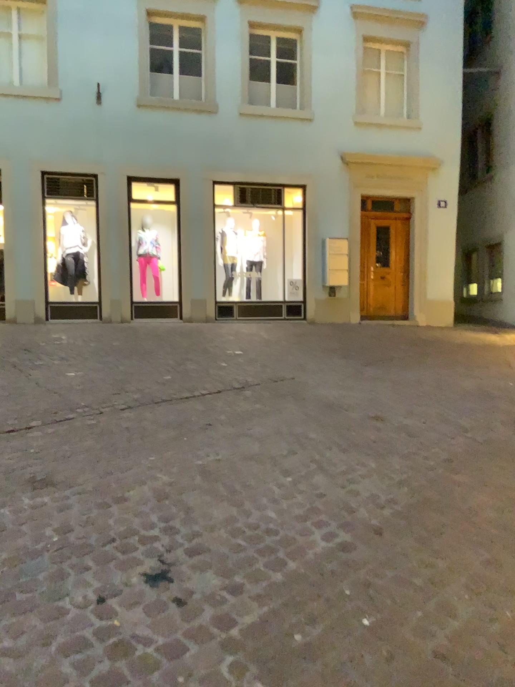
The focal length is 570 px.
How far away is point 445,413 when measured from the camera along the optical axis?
4.50 m

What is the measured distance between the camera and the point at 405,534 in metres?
2.54

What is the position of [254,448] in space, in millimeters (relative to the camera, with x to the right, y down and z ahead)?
(-10, 709, 3576)

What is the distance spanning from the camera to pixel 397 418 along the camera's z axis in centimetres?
431

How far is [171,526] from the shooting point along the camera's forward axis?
2543 millimetres

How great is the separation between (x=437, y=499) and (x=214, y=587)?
1.36 meters

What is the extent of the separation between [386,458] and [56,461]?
1.96 metres

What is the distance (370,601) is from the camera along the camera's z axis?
6.71 ft

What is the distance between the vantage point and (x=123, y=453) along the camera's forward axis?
3.41m

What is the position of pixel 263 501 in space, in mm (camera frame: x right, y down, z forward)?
(32, 828, 2826)

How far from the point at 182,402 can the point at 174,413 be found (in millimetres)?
297

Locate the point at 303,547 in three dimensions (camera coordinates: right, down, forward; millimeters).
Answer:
(199, 901, 2412)

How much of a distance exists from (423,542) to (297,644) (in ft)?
2.95

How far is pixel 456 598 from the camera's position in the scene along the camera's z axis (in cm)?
207

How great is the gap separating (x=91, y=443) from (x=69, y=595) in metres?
1.62

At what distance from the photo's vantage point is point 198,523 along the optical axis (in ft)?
8.46

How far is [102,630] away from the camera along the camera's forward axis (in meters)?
1.86
